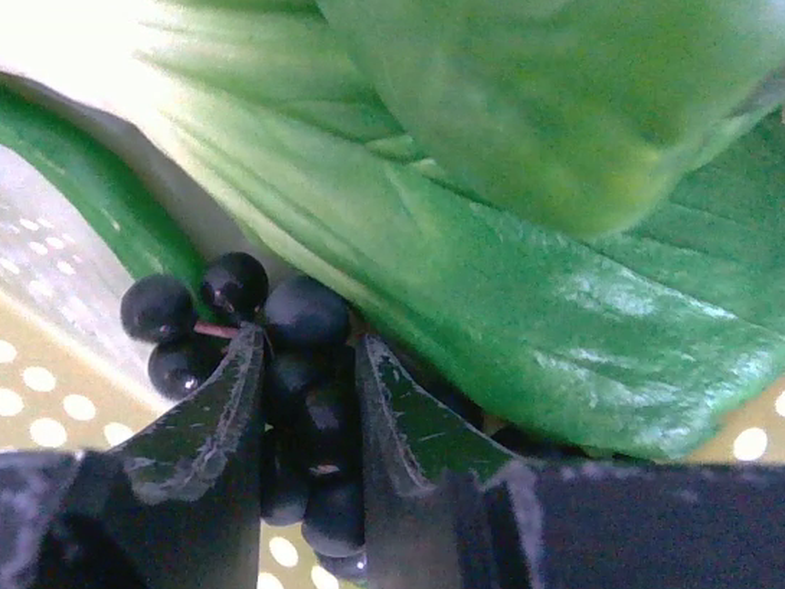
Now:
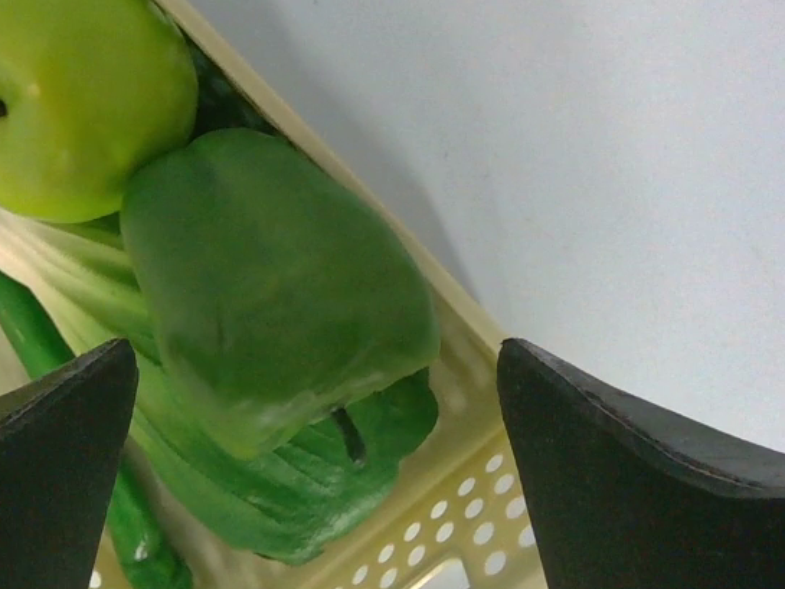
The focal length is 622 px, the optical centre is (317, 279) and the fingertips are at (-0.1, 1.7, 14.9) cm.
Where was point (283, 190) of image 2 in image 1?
out of view
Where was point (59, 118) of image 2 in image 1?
out of view
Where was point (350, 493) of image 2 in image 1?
[765, 309]
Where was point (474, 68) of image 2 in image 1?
out of view
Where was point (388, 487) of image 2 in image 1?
out of view
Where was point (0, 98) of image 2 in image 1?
out of view
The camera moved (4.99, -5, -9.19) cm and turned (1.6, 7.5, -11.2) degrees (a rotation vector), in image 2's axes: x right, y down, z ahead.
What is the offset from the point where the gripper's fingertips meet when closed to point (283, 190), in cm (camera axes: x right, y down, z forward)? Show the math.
Match in image 1: out of view, so can't triangulate
Estimated depth ~ 16.6 cm
Right of the camera = (x - centre x) * depth / focal length = (283 - 317) * 16.6 / 622 = -0.9 cm
Down from the camera = (y - centre y) * depth / focal length = (190 - 279) * 16.6 / 622 = -2.4 cm
Offset = (right, down, depth) - fingertips = (-0.9, -2.4, 16.6) - (-0.1, 1.7, 14.9) = (-0.8, -4.1, 1.7) cm
Between the fingers? no
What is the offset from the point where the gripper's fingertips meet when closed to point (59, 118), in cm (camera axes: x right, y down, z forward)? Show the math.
Match in image 1: out of view, so can't triangulate
Estimated depth ~ 16.9 cm
Right of the camera = (x - centre x) * depth / focal length = (59 - 317) * 16.9 / 622 = -7.0 cm
Down from the camera = (y - centre y) * depth / focal length = (118 - 279) * 16.9 / 622 = -4.4 cm
Offset = (right, down, depth) - fingertips = (-7.0, -4.4, 16.9) - (-0.1, 1.7, 14.9) = (-6.9, -6.1, 2.0) cm
Between the fingers? no
